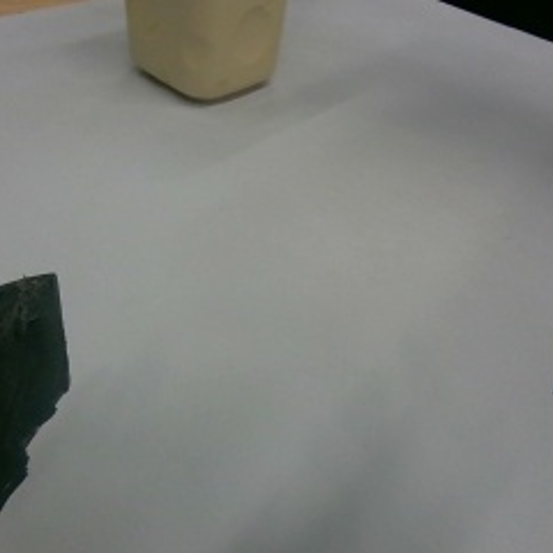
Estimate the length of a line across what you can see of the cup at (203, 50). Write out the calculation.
True span ≈ 9.6 cm
Endpoints: (130, 50), (277, 50)
Span in pixels = 277 - 130 = 147 px
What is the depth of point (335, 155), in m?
0.30
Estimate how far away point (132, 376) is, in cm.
18.0
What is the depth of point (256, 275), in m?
0.22
